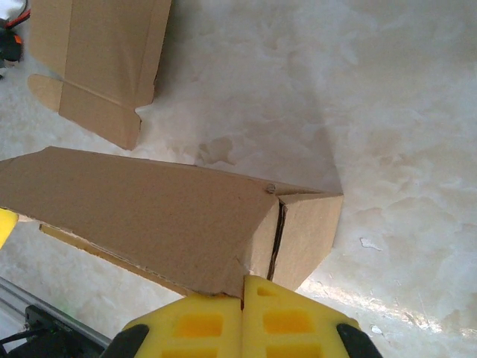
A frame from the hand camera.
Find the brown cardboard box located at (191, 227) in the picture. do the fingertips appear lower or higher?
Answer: lower
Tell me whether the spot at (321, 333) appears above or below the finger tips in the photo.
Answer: below
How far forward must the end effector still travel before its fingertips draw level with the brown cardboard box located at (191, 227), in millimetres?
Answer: 6 millimeters
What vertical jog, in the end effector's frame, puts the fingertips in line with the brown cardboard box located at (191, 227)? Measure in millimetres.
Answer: up 21 millimeters
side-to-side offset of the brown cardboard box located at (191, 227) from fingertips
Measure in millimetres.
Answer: left 15 millimeters
